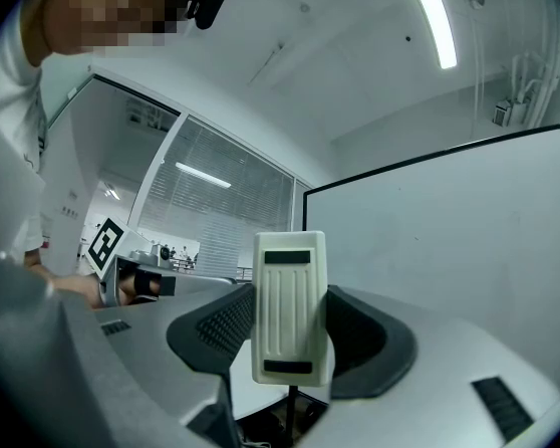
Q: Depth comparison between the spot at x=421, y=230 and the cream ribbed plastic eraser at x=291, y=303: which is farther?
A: The spot at x=421, y=230 lies farther out.
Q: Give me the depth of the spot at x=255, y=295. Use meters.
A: That's 0.099m.
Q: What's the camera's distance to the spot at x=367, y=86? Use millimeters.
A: Looks like 1490mm.
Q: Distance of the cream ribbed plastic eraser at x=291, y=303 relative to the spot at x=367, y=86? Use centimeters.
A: The distance is about 278.7cm.
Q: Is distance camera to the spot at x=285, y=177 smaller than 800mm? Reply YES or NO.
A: NO
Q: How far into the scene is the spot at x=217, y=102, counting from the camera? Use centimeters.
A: Somewhere near 114.4cm.
